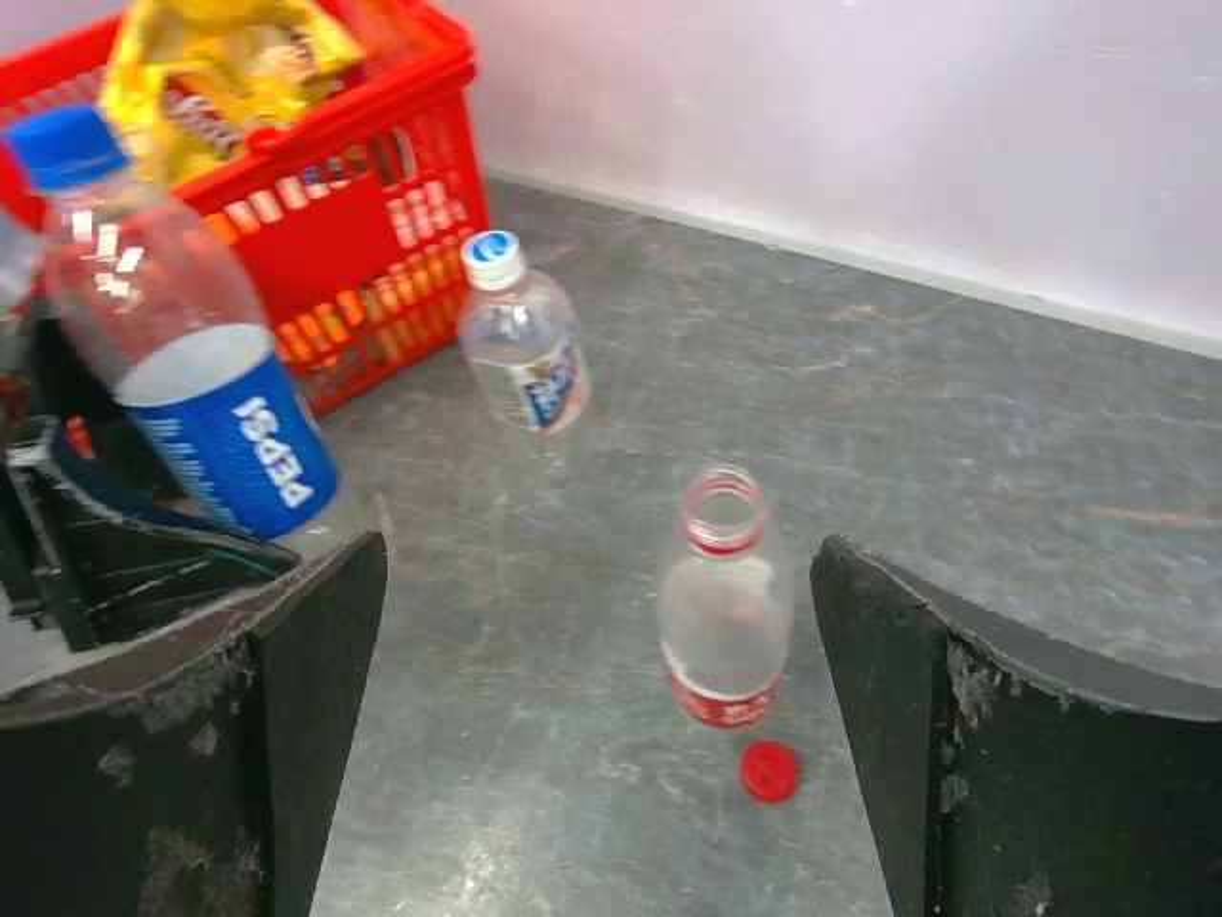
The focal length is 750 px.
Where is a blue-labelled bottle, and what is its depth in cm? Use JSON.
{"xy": [155, 300], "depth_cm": 26.4}
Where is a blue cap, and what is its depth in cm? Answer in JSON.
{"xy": [65, 144], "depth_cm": 23.8}
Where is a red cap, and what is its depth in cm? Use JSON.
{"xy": [770, 772], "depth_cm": 41.4}
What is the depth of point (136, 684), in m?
0.077
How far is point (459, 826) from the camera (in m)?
0.431
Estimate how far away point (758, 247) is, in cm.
67.6
